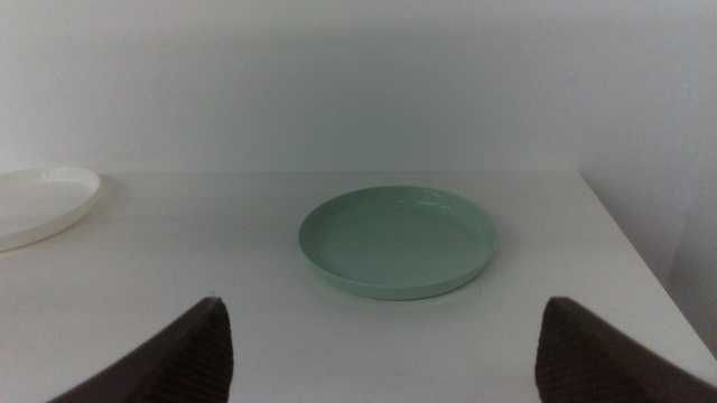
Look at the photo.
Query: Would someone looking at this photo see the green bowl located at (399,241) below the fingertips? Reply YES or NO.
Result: NO
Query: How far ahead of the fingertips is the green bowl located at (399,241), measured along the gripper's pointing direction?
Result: approximately 13.9 in
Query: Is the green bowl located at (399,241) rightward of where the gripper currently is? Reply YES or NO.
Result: YES
